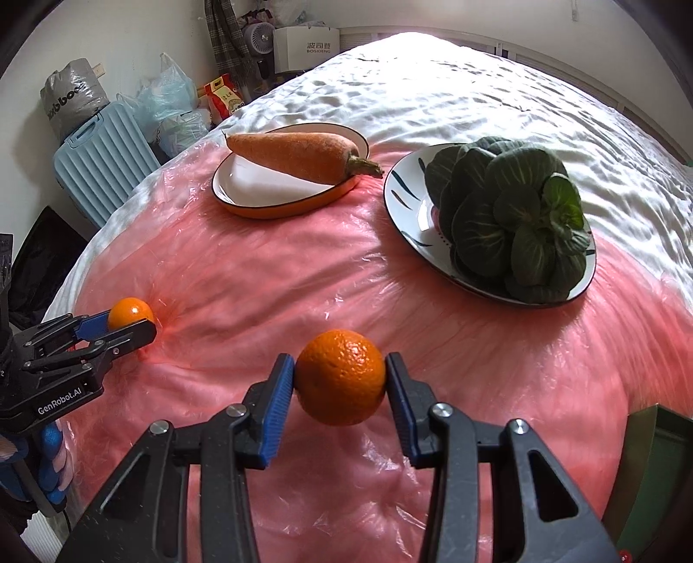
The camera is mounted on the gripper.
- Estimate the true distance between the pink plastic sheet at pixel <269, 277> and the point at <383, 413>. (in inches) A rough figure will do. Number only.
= 5
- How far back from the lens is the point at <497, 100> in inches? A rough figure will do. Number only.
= 12
